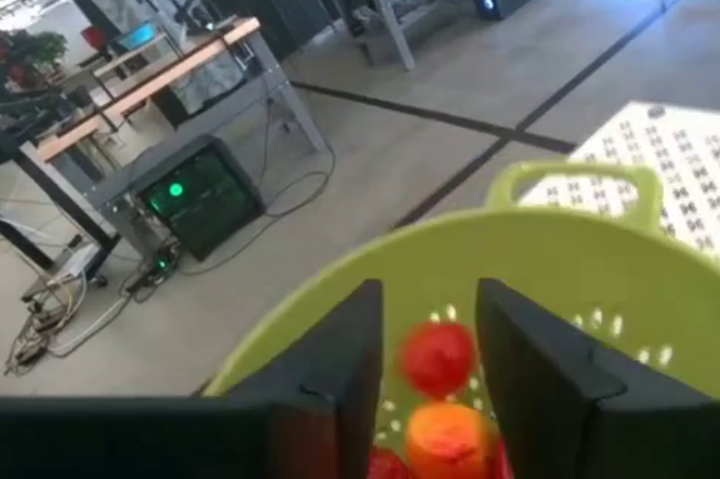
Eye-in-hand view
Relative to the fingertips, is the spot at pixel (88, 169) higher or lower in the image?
Higher

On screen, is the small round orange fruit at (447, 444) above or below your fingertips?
Below

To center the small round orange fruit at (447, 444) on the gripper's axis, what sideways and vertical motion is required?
Right 0.2 inches, then down 1.9 inches

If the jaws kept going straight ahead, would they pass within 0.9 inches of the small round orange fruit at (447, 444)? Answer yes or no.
No

